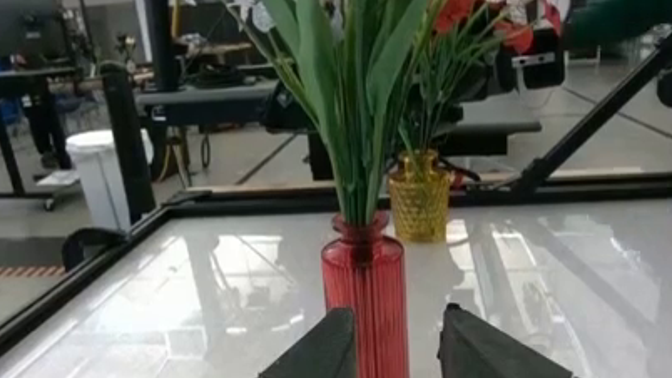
**Using a depth slice that isolates whichever of the red vase seen at (363, 256) and the gold vase seen at (418, 179) is nearer, would the slice contain the gold vase seen at (418, 179)?**
no

**If a radar at the camera scanned the scene, which of the red vase seen at (363, 256) or the gold vase seen at (418, 179) would give the longer echo delay?**
the gold vase

**Measuring distance in pixels from the image's bottom edge, which of the gold vase seen at (418, 179) or the red vase seen at (363, 256) is farther?**
the gold vase

